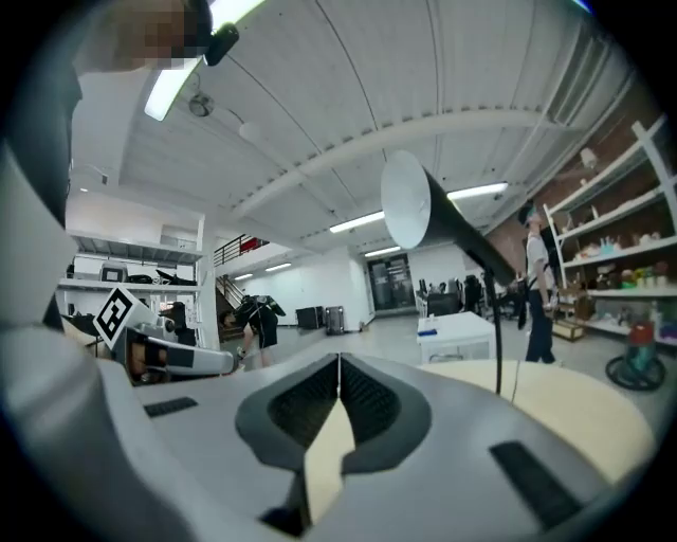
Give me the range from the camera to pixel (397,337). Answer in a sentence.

The camera is 3.61m from pixel (397,337).

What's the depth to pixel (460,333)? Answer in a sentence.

Its depth is about 0.98m.

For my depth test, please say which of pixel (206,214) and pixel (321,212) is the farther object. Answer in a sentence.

Pixel (321,212) is farther.

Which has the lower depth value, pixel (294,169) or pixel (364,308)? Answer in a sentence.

The closer one is pixel (294,169).

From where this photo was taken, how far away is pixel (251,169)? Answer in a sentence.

It's about 1.71m away.

